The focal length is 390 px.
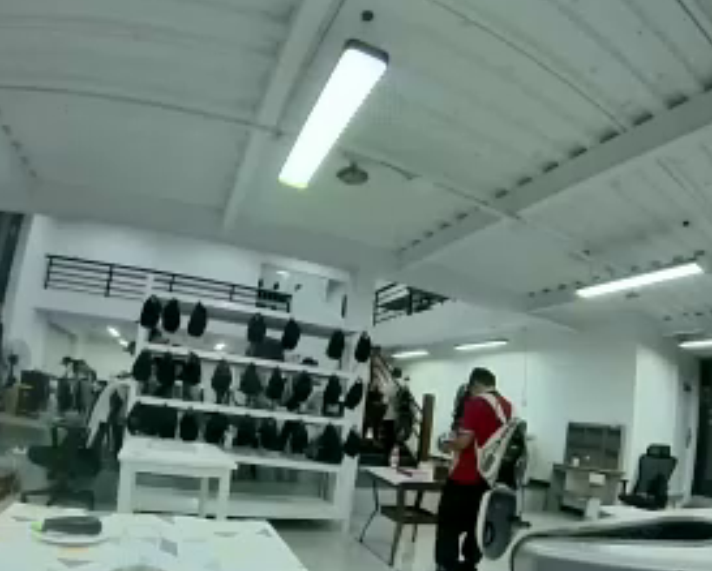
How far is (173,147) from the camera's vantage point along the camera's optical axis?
2.740 metres

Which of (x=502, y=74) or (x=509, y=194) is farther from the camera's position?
(x=509, y=194)

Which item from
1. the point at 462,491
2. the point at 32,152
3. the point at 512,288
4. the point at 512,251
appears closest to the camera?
the point at 462,491

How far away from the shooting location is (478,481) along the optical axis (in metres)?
2.306

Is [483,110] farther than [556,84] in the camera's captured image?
Yes

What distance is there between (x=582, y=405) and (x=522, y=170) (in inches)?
140.53

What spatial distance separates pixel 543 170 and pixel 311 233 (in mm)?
2164

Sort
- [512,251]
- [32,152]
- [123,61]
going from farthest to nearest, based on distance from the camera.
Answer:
[512,251], [32,152], [123,61]

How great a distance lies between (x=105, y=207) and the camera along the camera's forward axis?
3.267 meters

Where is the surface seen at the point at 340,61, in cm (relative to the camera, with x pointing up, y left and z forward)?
(94.4, 4.1, 163.2)

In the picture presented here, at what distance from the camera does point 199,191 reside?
10.979ft

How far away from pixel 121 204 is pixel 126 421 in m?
2.066

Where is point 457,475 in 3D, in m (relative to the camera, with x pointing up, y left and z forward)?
(-1.202, -0.699, 2.370)

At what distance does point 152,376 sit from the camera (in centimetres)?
260.5

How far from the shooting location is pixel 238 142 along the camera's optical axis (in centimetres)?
269.6

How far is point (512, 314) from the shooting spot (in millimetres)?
4988

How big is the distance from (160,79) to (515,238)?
3094mm

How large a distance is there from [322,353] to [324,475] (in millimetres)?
1201

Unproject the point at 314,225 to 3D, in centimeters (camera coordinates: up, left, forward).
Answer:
(58.9, 39.5, 390.1)

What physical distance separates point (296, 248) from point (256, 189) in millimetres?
813

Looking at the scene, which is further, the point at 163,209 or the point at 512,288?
the point at 512,288

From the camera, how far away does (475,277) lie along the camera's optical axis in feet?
15.398

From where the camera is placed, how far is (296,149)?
224.9 cm
